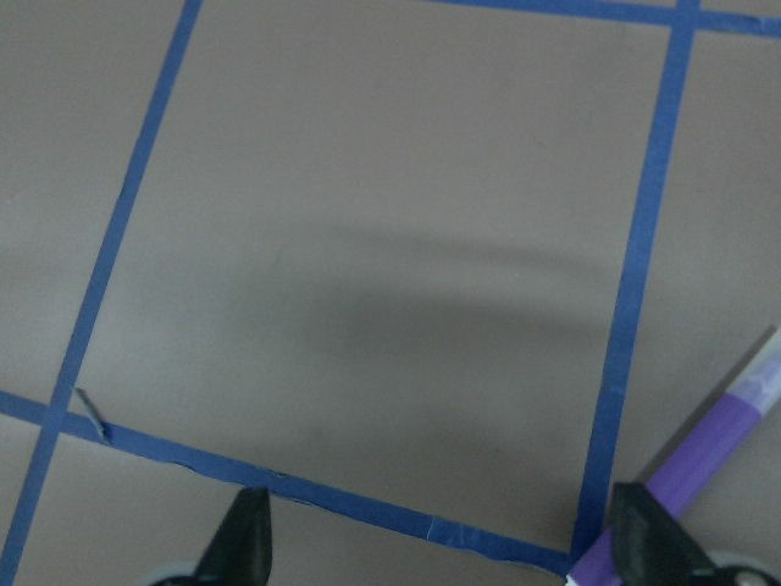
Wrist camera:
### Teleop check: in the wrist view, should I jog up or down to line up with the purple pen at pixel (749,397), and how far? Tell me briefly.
A correction of 0.015 m up.

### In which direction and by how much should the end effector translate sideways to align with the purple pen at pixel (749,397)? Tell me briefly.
Approximately 0.117 m right.

